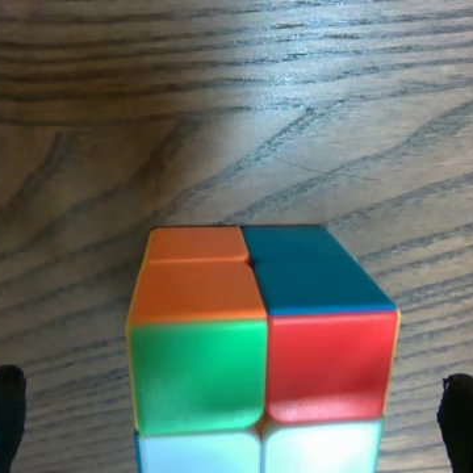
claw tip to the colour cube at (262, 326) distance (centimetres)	2.6
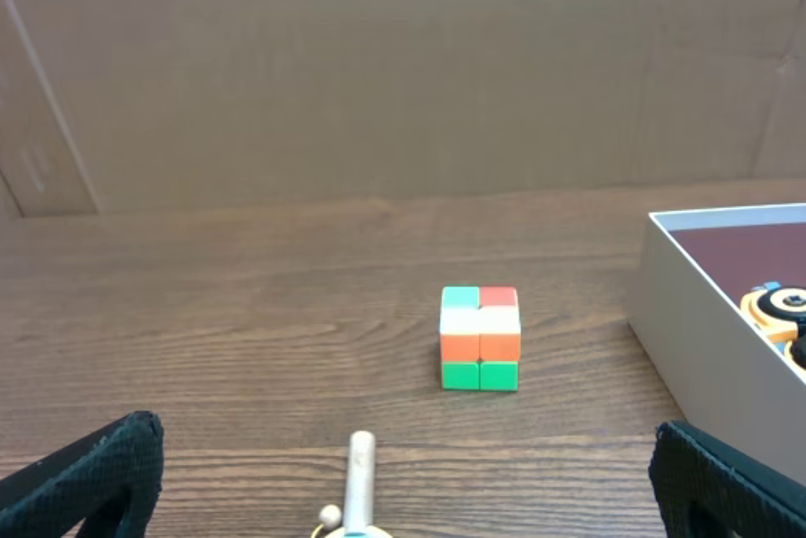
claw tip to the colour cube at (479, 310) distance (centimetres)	22.9
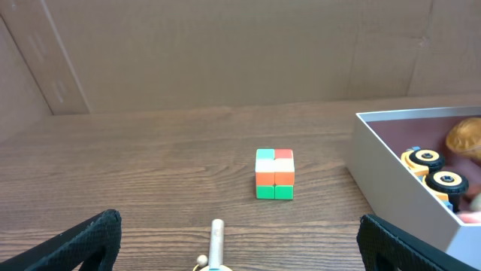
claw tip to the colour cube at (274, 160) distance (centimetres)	22.9
